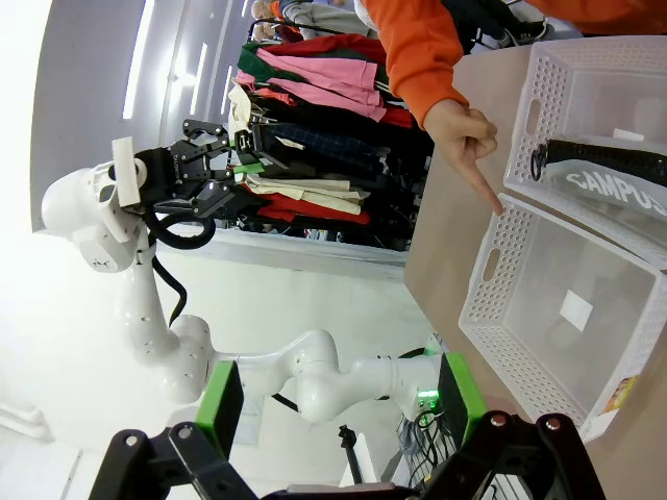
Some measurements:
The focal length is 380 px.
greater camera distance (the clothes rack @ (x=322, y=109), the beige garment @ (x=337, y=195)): The beige garment.
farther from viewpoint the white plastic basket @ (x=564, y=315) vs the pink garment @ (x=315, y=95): The pink garment.
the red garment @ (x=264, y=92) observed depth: 166.5 centimetres.
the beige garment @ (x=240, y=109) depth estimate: 172.9 centimetres.
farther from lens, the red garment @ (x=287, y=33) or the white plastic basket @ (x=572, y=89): The red garment.
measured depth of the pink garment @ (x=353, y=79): 156.7 centimetres.
